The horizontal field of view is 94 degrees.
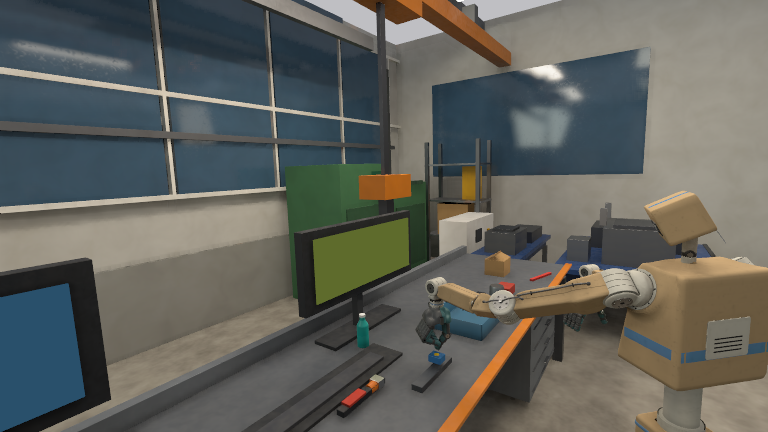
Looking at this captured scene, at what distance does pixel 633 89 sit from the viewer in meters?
4.995

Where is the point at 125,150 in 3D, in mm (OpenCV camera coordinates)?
(-2448, -620, 3405)

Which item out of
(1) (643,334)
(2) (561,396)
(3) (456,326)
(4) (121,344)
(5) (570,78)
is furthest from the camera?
(5) (570,78)

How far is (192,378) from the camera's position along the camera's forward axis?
1462 mm

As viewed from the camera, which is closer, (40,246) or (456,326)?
(456,326)

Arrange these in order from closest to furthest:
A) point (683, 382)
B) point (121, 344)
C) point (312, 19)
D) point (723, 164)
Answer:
point (683, 382) < point (121, 344) < point (312, 19) < point (723, 164)

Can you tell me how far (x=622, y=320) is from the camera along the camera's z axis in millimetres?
4059

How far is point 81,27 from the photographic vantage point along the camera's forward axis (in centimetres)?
309.7

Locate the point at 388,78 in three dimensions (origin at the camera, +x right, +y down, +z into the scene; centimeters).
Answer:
(8.4, -255.2, 667.4)

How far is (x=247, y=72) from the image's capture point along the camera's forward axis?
14.432 ft

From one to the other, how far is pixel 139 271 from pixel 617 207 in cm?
615.7

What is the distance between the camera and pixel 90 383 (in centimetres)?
100.6

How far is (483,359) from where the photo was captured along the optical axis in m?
1.676

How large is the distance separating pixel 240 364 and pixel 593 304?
4.805 feet

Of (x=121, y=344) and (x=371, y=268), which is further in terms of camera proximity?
(x=121, y=344)

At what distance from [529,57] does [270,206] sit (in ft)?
15.165

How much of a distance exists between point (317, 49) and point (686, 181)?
213.61 inches

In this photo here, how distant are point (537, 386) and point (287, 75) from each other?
15.120 ft

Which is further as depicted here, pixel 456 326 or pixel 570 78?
pixel 570 78

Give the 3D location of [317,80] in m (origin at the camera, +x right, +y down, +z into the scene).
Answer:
(-0.987, -2.010, 5.336)

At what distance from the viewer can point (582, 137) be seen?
5423 mm

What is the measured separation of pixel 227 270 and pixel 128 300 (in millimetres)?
1049

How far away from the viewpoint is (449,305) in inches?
86.94
